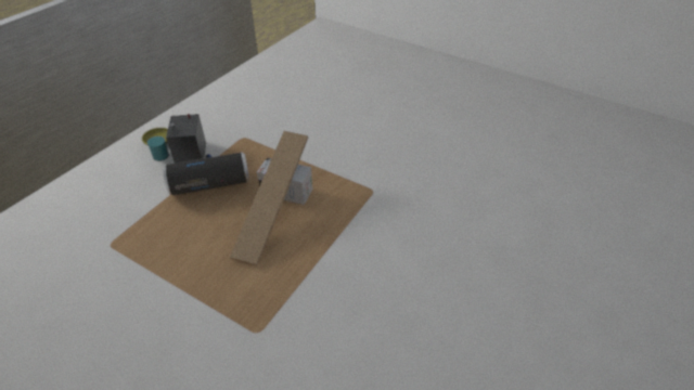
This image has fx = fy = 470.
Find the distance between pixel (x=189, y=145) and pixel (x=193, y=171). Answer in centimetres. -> 7.6
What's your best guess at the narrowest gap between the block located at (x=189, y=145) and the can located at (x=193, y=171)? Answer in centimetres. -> 3.2
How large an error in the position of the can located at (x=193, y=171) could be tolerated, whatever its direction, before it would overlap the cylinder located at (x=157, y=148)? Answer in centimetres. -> 6.6
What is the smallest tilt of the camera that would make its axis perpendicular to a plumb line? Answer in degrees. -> 44
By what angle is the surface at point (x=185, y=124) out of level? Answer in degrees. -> 0
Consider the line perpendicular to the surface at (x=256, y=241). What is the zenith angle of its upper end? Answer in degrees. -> 20
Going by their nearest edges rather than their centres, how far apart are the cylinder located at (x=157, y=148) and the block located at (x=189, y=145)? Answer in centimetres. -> 1.5
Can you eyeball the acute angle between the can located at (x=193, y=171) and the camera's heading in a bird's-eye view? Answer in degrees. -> 74
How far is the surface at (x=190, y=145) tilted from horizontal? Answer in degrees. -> 90
